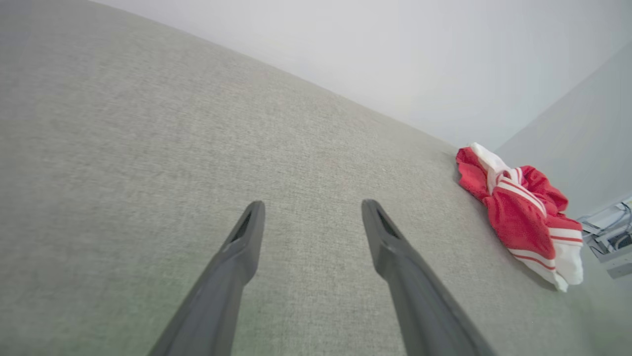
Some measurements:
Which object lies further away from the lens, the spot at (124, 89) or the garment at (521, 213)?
the garment at (521, 213)

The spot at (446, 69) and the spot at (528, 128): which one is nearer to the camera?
the spot at (446, 69)

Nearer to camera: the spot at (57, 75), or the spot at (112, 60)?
the spot at (57, 75)

